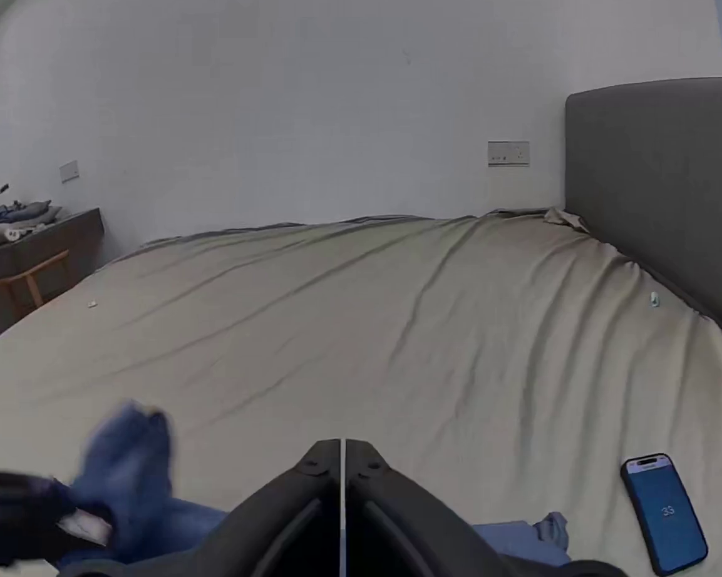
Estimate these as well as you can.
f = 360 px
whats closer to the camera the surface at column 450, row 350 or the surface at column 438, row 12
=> the surface at column 450, row 350
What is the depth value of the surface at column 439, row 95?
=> 123.5 cm
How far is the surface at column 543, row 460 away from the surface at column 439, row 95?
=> 130.0 cm
